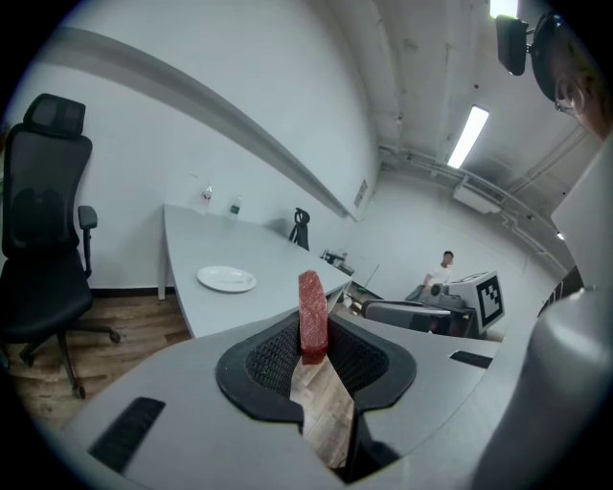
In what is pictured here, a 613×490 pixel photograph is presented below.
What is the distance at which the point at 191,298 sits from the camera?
264mm

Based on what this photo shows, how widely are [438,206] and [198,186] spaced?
4.04 m

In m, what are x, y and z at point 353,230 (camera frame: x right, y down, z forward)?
(1.104, -0.348, 3.448)

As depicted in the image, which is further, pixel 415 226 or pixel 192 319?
pixel 415 226

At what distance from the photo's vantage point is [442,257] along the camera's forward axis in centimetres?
245.3

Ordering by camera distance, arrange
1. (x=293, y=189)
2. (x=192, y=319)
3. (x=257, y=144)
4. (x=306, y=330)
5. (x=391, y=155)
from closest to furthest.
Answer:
(x=306, y=330) → (x=192, y=319) → (x=257, y=144) → (x=293, y=189) → (x=391, y=155)

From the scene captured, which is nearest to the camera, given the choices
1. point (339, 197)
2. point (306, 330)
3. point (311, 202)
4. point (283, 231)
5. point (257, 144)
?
point (306, 330)

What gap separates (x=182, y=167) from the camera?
2.253 ft

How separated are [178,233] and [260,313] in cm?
50.0

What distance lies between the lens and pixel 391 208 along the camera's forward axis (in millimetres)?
3058

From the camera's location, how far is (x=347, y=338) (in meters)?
0.08

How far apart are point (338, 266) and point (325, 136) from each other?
230.3 cm

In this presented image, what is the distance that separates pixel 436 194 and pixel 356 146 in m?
2.28

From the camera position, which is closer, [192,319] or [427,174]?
[192,319]

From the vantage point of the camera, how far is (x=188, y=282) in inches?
11.80

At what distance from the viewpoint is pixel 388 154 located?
101.01 inches

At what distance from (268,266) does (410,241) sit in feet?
10.71

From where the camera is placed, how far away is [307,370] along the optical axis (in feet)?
2.95

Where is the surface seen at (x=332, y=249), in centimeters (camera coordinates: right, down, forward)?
(54.1, 11.2, 322.2)

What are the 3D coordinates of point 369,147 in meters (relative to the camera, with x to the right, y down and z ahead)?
(1.079, -1.729, 2.202)

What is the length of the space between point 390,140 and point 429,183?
56.36 inches

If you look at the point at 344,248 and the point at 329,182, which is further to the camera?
the point at 344,248

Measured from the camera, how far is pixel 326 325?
0.318 feet
